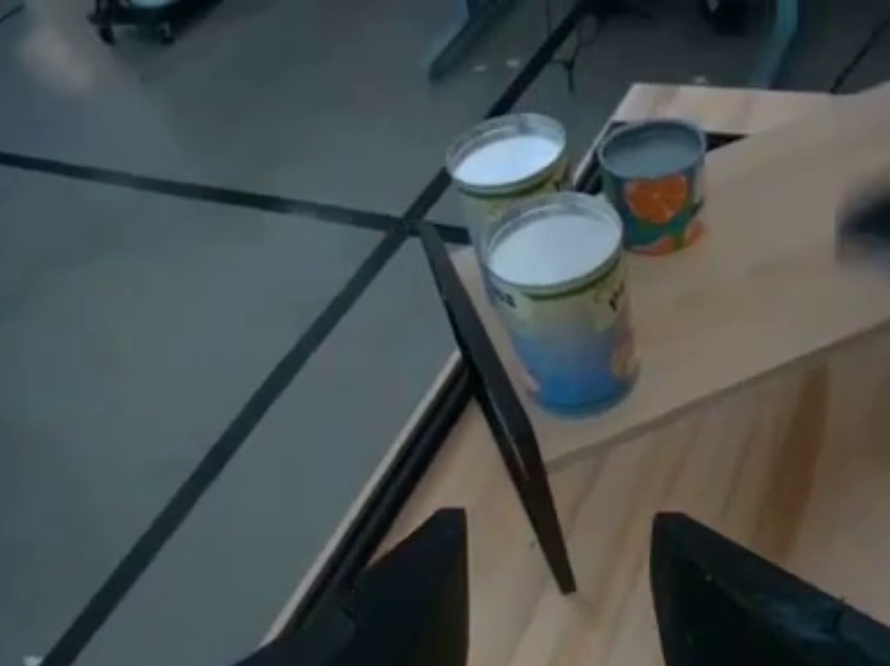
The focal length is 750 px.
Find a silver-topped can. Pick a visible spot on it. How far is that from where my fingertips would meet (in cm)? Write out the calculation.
Where the fingertips would meet: at (576, 554), depth: about 11.0 cm
Silver-topped can: at (509, 153), depth: about 40.5 cm
Forward = object depth - fingertip depth = 40.5 - 11.0 = 29.5 cm
Right of the fingertips: about -0.9 cm
Down from the fingertips: about -16.5 cm
Distance = sqrt(forward^2 + right^2 + down^2) = sqrt(29.5^2 + (-0.9)^2 + (-16.5)^2) = 33.8 cm
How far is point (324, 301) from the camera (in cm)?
211.7
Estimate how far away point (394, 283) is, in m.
2.105
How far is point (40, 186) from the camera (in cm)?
289.2
